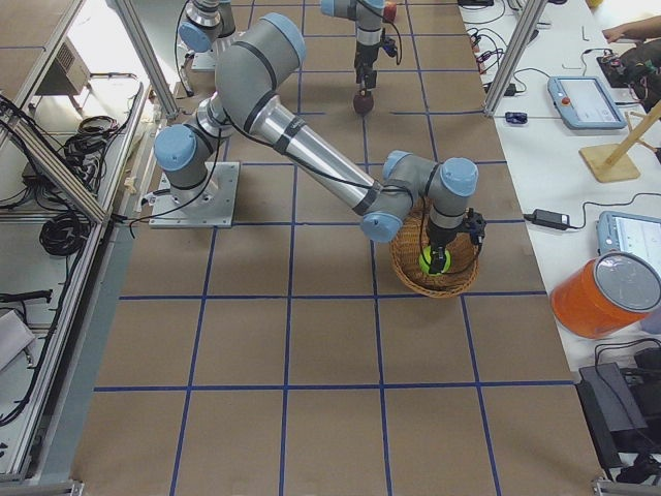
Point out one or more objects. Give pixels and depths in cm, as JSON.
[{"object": "wooden stand", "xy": [608, 163], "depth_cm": 137.1}, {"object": "blue teach pendant tablet", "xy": [583, 103], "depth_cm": 152.0}, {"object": "orange plastic bucket", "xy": [606, 293], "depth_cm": 92.0}, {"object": "black power adapter", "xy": [543, 218], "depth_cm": 125.4}, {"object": "aluminium frame post", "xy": [530, 22], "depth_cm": 109.8}]
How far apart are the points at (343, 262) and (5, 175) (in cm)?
214.0
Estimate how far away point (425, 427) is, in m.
0.900
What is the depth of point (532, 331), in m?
1.008
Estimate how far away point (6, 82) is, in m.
1.477
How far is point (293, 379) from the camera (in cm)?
95.7
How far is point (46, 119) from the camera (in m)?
2.347
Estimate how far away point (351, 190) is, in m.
0.747
